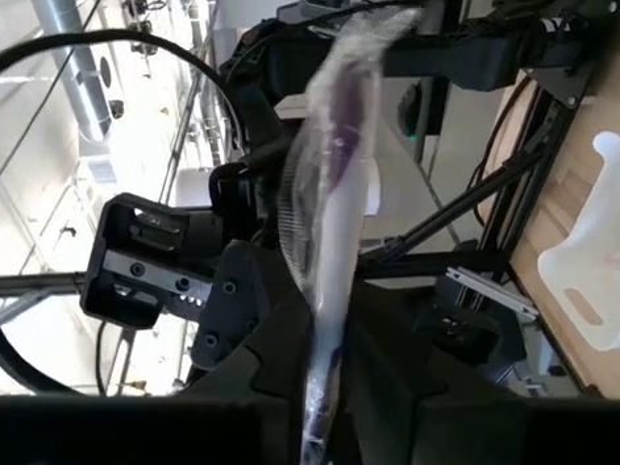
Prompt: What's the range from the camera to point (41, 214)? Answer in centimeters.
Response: 329.0 cm

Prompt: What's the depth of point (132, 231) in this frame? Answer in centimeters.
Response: 19.0 cm

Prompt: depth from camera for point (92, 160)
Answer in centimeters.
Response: 374.9 cm

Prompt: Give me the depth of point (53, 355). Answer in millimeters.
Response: 3100 mm

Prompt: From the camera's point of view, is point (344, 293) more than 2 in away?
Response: Yes

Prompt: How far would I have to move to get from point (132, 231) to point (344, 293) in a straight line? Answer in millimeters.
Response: 132 mm

